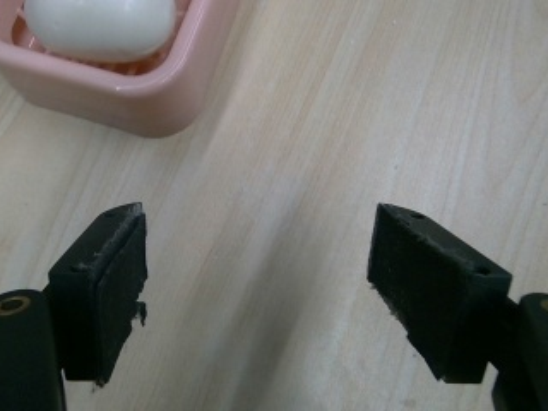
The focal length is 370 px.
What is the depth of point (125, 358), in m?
0.137
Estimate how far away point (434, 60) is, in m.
0.159
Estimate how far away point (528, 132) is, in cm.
15.1
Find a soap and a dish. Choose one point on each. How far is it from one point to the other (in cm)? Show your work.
Soap: pixel (98, 26), depth ≈ 11.9 cm
Dish: pixel (112, 81), depth ≈ 12.4 cm
Offset in the image plane ≈ 1.6 cm
Depth offset = 12.4 - 11.9 = 0.5 cm
Distance = √(offset in the image plane² + depth offset²) = √(1.6² + 0.5²) = 1.7 cm
